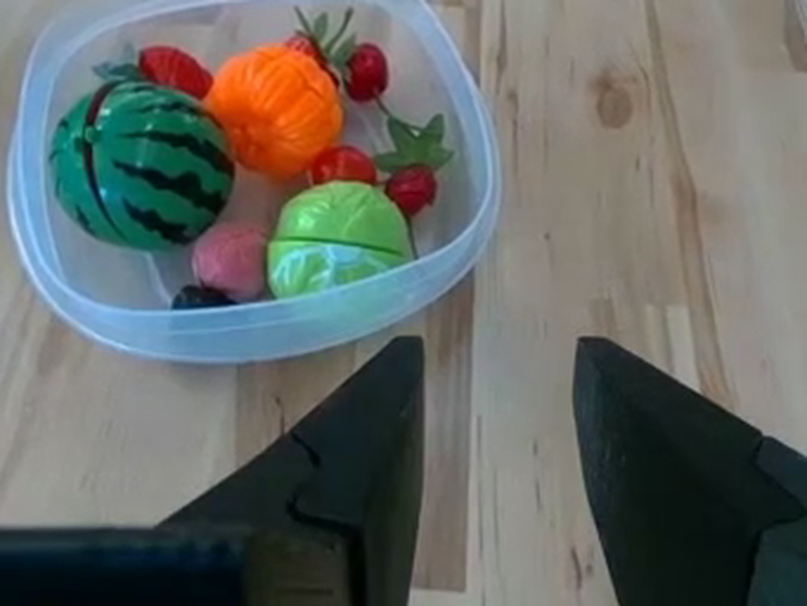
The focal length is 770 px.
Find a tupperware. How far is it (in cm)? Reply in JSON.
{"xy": [252, 166], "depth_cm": 30.4}
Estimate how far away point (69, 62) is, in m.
0.350
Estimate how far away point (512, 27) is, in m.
0.388
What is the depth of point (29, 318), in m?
0.281
